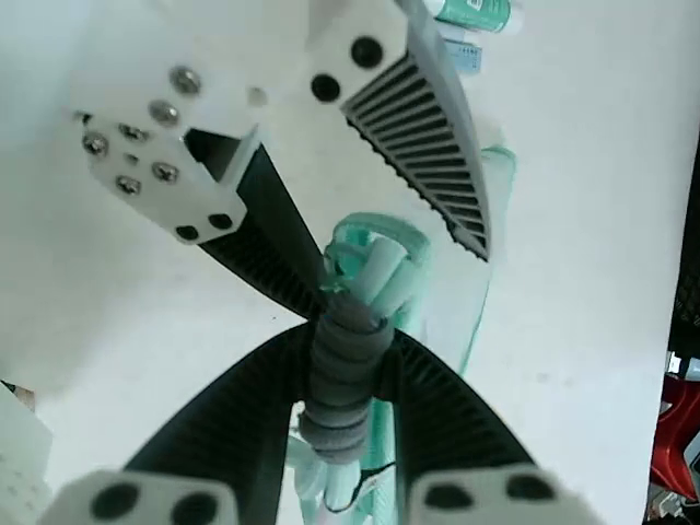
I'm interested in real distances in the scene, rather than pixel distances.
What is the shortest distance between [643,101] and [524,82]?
12.6cm

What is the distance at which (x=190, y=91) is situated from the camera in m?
0.089

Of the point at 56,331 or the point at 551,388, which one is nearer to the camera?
the point at 56,331

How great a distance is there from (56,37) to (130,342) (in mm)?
151

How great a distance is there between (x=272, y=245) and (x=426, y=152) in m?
0.054

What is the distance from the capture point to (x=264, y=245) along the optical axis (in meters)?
0.142

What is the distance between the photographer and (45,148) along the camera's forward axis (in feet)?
0.757

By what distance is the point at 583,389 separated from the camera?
0.429 meters

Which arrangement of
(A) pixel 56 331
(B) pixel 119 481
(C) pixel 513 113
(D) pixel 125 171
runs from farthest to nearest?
(C) pixel 513 113
(A) pixel 56 331
(D) pixel 125 171
(B) pixel 119 481

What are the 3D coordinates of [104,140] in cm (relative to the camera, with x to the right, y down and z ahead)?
(-5.1, -2.4, 9.9)

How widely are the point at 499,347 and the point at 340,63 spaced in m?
0.324

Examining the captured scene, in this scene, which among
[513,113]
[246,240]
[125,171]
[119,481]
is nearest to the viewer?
[119,481]

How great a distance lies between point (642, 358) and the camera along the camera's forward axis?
0.456 metres

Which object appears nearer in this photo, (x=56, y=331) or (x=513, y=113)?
(x=56, y=331)

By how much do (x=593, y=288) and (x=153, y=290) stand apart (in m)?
0.339

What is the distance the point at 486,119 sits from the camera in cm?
33.6

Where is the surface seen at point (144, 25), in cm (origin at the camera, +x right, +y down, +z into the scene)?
(-3.5, -3.8, 7.9)

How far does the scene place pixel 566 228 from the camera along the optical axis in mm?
387

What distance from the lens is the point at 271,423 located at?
0.095 meters

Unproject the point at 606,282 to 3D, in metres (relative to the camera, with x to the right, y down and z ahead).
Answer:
(0.206, 0.017, 0.419)

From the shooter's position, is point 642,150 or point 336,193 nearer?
point 336,193

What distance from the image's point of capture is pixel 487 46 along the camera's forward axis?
12.84 inches

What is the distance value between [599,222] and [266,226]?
1.130 feet
